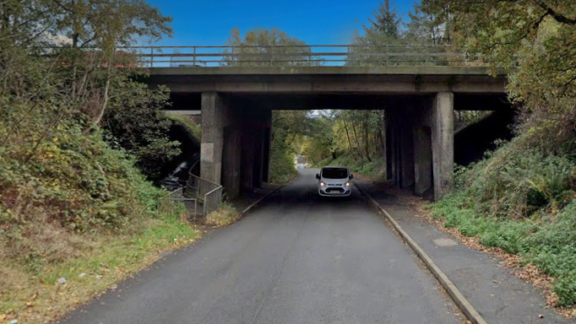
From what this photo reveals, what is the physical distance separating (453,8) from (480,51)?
52.4 inches

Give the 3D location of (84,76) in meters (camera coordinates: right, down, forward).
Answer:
(-7.55, -3.22, 15.50)

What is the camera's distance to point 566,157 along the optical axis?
10.2m

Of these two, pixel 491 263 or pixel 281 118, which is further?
pixel 281 118

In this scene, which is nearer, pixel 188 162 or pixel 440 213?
pixel 440 213

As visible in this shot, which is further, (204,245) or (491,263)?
(204,245)

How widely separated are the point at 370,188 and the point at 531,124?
57.1 ft

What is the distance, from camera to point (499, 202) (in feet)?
37.1

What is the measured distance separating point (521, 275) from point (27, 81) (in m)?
15.3

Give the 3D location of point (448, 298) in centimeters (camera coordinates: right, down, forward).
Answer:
(259, 219, 621)

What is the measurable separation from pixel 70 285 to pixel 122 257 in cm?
188

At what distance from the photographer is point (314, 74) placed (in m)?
18.8

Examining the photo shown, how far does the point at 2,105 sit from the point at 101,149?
104 inches

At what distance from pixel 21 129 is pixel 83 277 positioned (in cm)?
569

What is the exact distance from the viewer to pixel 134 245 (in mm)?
9858

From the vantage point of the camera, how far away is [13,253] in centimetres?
722

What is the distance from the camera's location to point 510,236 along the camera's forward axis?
8.66 meters

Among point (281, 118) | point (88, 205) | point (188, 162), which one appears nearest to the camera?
point (88, 205)

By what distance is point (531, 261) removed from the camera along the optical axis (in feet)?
23.6

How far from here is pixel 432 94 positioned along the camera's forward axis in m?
19.0

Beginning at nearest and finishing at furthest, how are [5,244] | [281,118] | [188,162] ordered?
1. [5,244]
2. [188,162]
3. [281,118]

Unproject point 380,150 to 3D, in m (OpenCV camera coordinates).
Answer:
(11.63, -1.43, 48.77)

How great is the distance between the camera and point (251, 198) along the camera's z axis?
2384 cm
